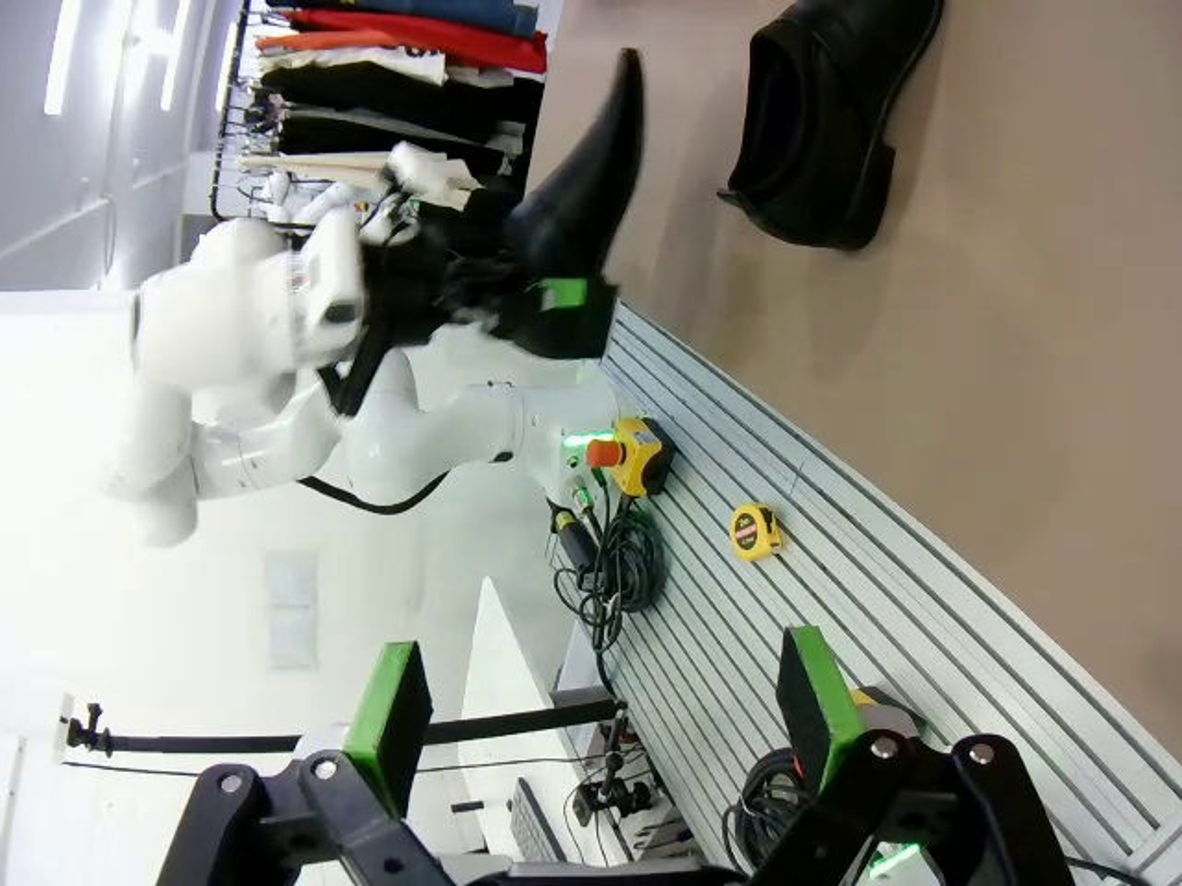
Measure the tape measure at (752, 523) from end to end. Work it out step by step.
Physical span ~ 5.9 cm
Edges: (746, 504), (763, 557)
Apparent span = sqrt((763 - 746)**2 + (557 - 504)**2) = 56 px
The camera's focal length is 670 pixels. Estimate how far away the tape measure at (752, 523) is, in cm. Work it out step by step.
Distance from the camera = focal length * physical span / apparent span = 670 * 5.9 / 56 = 70.6 cm
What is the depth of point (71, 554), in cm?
156.3
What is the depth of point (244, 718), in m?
2.12
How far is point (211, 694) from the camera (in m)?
1.99
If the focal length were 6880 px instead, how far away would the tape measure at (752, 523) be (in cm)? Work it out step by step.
Distance from the camera = focal length * physical span / apparent span = 6880 * 5.9 / 56 = 724.9 cm
